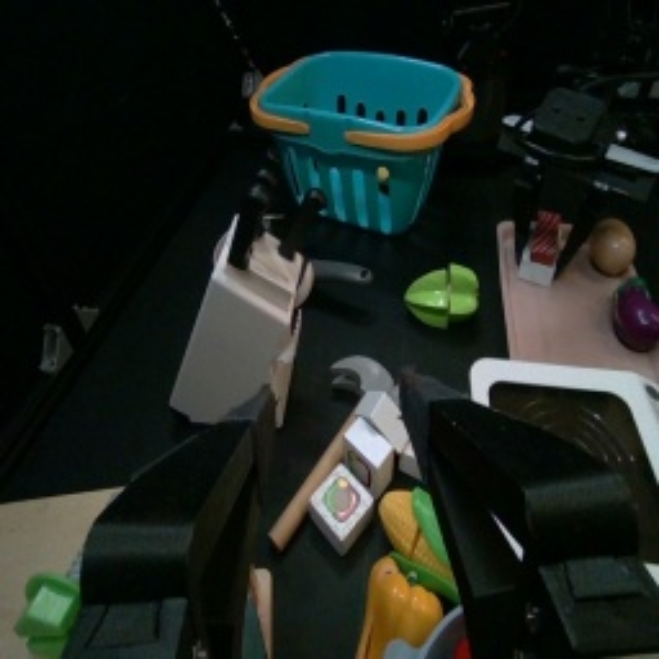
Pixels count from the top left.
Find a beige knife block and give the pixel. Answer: (238, 320)
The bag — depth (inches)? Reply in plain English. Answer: I can't find the bag in this picture.
